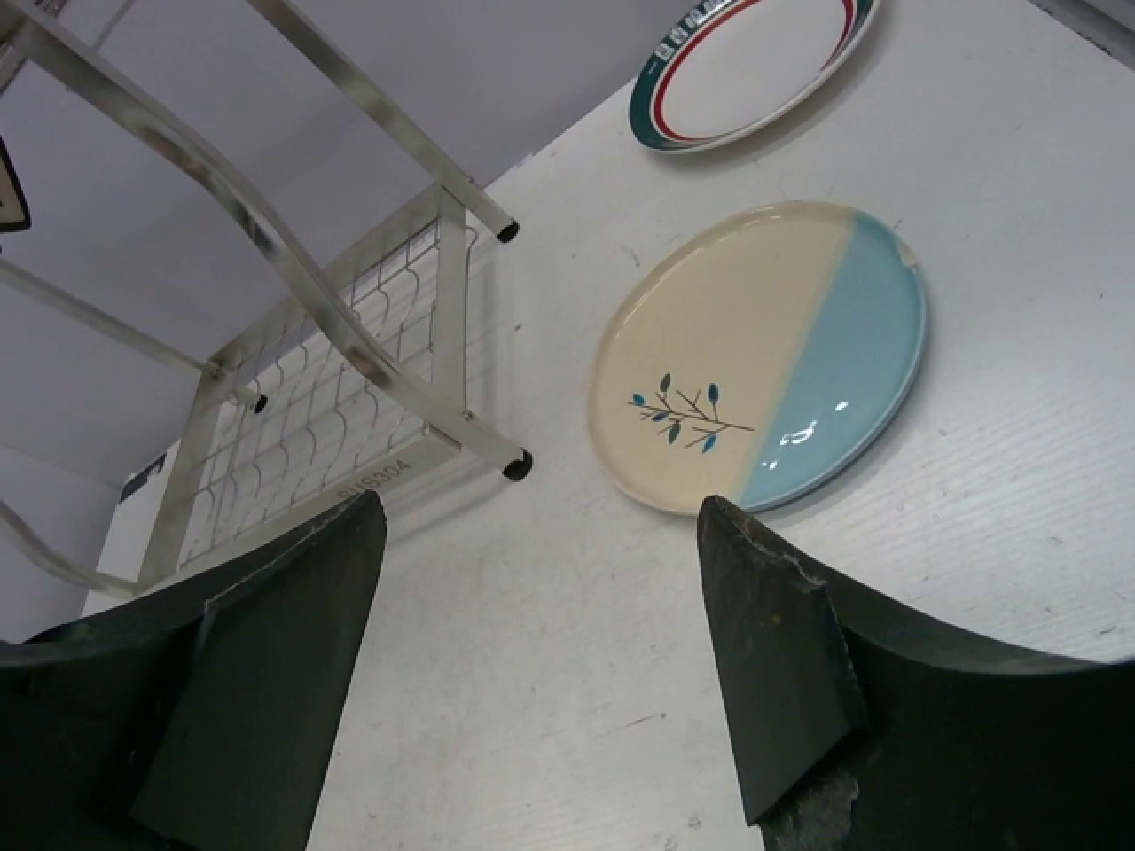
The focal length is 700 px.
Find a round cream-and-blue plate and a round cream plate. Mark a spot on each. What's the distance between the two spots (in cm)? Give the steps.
Round cream-and-blue plate: at (758, 359), depth ≈ 39.1 cm
Round cream plate: at (735, 62), depth ≈ 53.5 cm
Offset across the image ≈ 24.8 cm
Depth offset = 53.5 - 39.1 = 14.4 cm
Straight-line distance = sqrt(offset across the image^2 + depth offset^2) = sqrt(24.8^2 + 14.4^2) = 28.7 cm
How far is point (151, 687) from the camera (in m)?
0.067
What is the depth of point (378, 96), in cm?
52.2
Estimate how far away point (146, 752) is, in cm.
6.7
